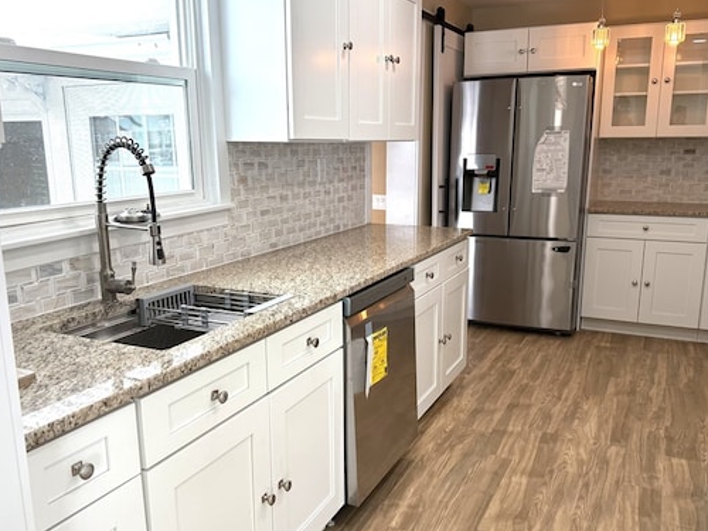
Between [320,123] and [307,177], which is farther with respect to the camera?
[307,177]

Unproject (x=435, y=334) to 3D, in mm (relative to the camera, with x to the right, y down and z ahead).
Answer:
(394, 336, 3026)

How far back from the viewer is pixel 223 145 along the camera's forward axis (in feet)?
8.03

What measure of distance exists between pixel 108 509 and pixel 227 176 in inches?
59.8

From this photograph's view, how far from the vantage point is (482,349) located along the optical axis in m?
4.24

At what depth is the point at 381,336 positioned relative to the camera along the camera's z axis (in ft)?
7.58

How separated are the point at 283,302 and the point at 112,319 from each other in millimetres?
520

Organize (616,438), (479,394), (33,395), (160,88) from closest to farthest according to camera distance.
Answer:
(33,395), (160,88), (616,438), (479,394)

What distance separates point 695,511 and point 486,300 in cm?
238

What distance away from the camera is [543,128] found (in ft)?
13.9

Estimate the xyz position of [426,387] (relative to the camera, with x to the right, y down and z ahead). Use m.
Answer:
(0.35, 0.58, 3.00)

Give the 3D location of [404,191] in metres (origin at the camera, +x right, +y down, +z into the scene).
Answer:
(0.34, -0.50, 4.25)

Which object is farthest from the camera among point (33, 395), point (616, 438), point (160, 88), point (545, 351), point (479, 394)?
point (545, 351)

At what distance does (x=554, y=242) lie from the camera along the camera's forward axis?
14.3 ft

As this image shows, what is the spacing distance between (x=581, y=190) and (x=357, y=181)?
1652 mm

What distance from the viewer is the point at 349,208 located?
3.50m

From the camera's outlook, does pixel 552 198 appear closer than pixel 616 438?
No

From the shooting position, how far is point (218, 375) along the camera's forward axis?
1.51m

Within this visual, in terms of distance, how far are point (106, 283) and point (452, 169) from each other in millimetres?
3152

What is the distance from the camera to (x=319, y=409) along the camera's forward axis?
200 centimetres

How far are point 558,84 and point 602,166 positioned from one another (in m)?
1.01

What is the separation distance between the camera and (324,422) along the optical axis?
205 centimetres

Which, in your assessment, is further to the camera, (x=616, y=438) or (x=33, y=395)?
(x=616, y=438)
